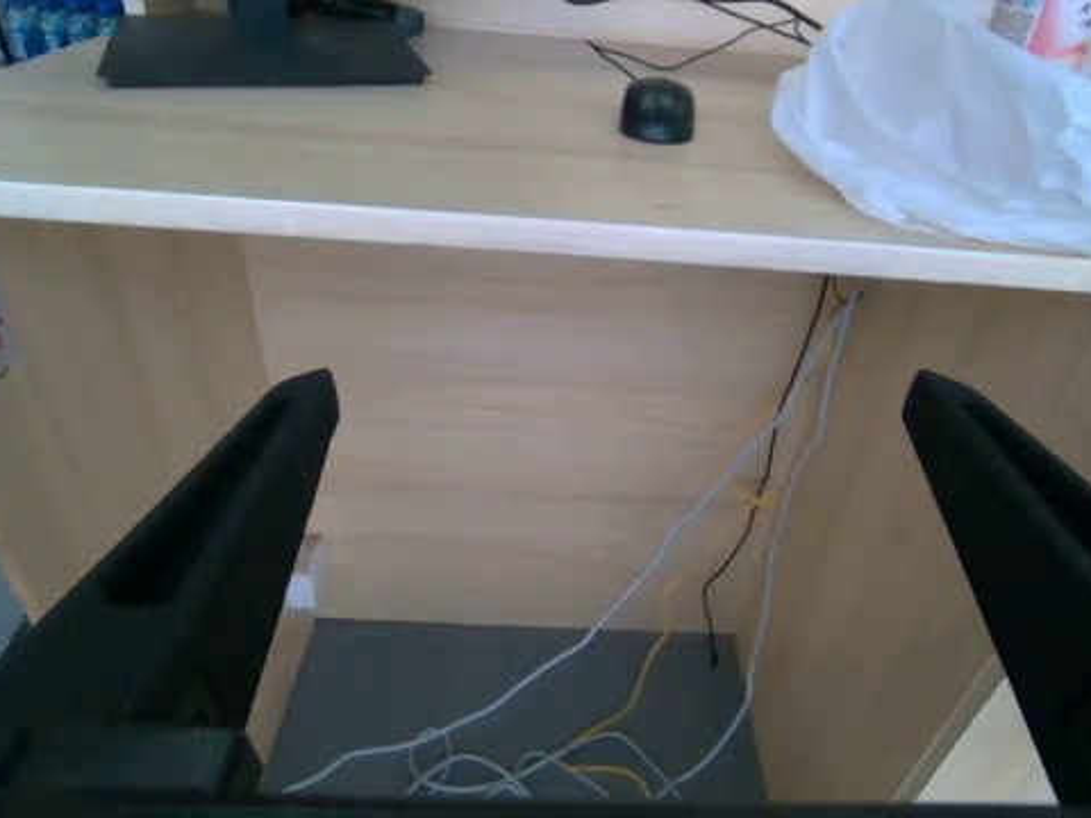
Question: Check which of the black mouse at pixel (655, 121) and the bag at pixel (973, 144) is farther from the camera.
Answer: The black mouse.

